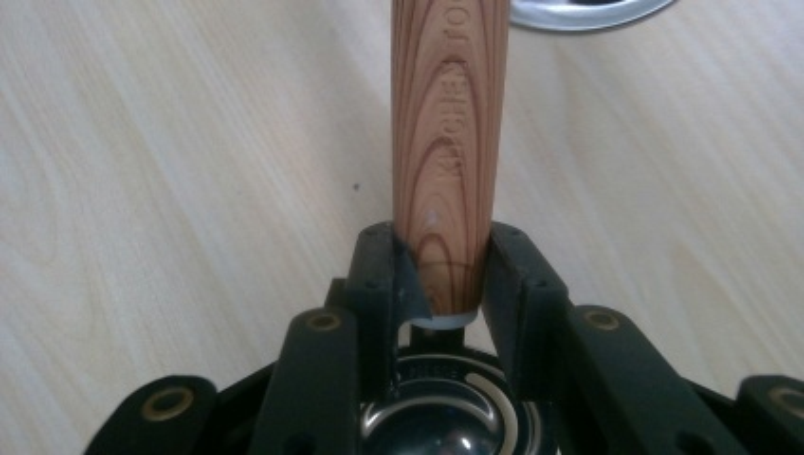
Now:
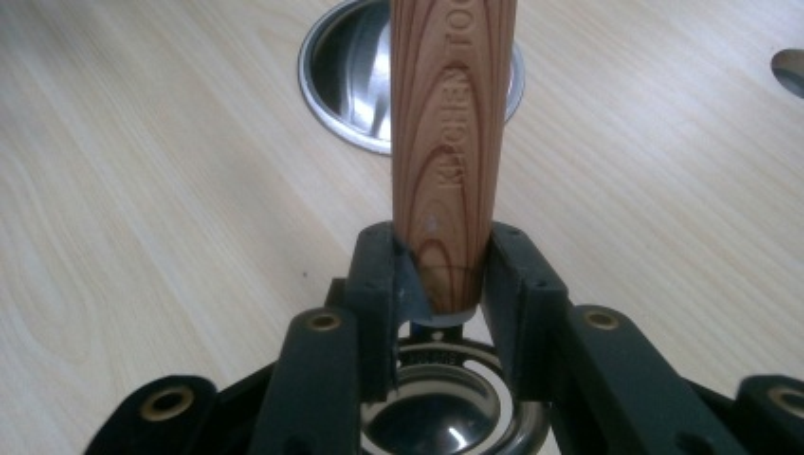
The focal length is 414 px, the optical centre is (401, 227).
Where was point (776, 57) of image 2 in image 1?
out of view
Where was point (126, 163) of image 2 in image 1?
out of view
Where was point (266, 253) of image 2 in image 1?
[303, 146]
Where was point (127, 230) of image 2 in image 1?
[107, 82]
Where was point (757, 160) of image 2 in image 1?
out of view
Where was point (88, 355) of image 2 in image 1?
[55, 255]
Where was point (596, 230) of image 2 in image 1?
[787, 185]
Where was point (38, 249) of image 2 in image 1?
out of view
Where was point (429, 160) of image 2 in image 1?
moved
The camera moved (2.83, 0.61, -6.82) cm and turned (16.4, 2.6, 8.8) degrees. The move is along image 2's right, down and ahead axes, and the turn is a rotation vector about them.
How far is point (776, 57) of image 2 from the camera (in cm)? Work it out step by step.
Same point in image 1: out of view, so can't triangulate
Depth by eye ≈ 29.4 cm
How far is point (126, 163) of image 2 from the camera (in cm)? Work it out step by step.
Same point in image 1: out of view, so can't triangulate
Depth by eye ≈ 23.7 cm
